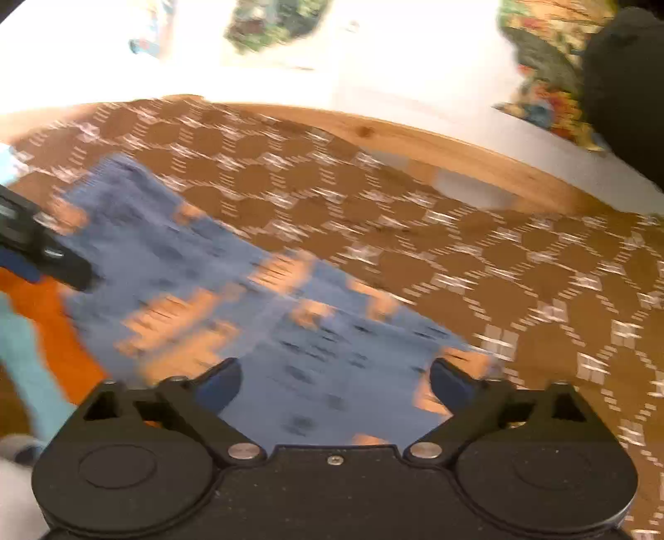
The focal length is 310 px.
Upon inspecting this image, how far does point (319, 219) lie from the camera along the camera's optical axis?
389mm

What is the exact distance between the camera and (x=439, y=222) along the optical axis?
40.6cm

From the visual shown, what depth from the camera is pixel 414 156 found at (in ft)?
1.522

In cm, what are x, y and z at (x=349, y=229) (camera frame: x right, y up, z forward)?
(1.7, 7.2, 38.6)

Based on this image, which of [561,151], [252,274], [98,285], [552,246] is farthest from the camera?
[561,151]

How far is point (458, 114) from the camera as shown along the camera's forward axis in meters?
0.466

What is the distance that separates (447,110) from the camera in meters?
0.469

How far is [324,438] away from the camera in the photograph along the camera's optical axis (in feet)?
0.526

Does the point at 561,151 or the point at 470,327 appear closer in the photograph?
the point at 470,327

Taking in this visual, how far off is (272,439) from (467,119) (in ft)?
1.844

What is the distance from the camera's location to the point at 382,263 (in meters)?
0.306

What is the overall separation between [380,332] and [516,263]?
0.209 metres

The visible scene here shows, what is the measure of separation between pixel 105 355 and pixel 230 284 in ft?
0.416

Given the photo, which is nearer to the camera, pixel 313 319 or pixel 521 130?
pixel 313 319

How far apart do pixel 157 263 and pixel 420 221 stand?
1.066 feet

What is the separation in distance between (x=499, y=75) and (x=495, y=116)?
0.086 meters

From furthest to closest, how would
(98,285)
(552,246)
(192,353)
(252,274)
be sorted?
(552,246) > (252,274) > (98,285) > (192,353)

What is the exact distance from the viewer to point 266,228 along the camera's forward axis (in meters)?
0.351

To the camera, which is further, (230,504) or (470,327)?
(470,327)

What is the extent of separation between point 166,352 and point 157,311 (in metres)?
0.056

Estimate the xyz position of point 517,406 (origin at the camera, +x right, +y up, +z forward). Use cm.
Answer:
(5.0, -3.3, 7.0)

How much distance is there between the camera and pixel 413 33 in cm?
42.6

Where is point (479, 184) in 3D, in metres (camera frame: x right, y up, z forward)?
(0.234, 0.167, 0.452)
